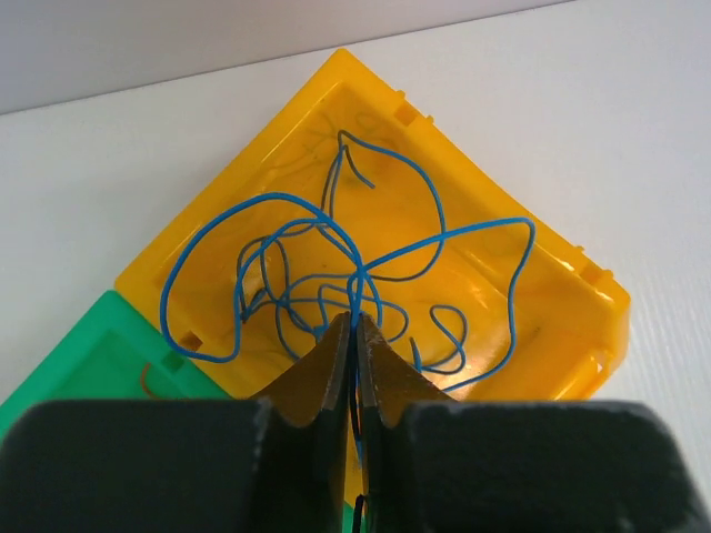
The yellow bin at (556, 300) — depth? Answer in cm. roughly 18.3cm
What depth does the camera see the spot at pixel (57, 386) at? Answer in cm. roughly 15.2cm
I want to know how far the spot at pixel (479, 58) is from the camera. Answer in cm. roughly 23.9cm
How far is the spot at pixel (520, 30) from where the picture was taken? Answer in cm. roughly 24.0cm
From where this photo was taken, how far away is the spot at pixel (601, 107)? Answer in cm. roughly 23.8cm
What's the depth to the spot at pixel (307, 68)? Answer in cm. roughly 23.9cm
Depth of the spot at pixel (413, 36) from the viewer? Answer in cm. roughly 23.9cm
